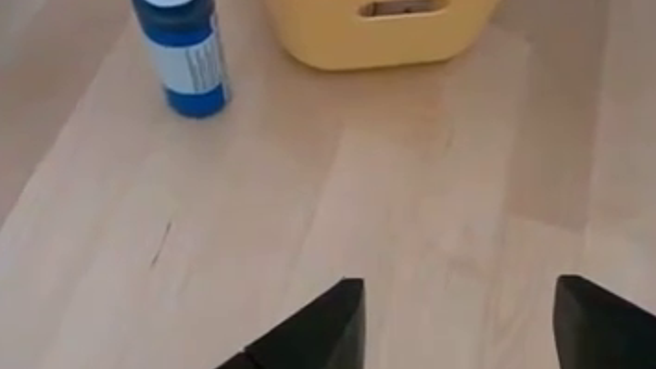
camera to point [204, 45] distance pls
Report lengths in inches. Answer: ~11.5 inches
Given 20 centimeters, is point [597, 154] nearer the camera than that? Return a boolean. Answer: false
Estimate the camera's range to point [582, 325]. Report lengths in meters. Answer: ~0.087 meters
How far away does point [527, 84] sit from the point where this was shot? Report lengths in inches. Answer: ~14.0 inches
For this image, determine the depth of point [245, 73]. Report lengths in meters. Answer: ~0.355 meters
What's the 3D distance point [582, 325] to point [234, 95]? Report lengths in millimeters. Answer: ~284 millimeters
